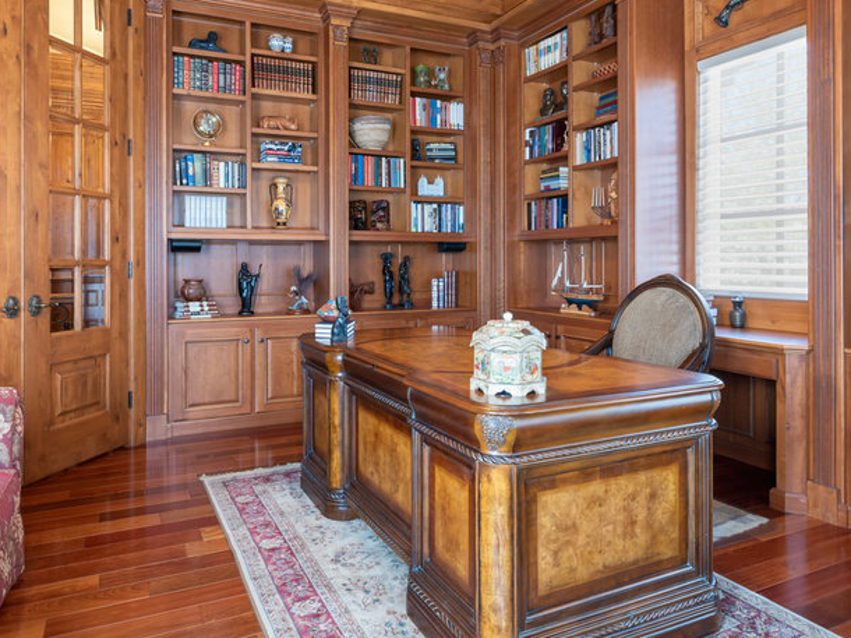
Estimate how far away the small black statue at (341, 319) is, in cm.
294.1
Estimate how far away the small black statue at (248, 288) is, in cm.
462.9
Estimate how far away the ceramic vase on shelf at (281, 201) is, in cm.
478.9
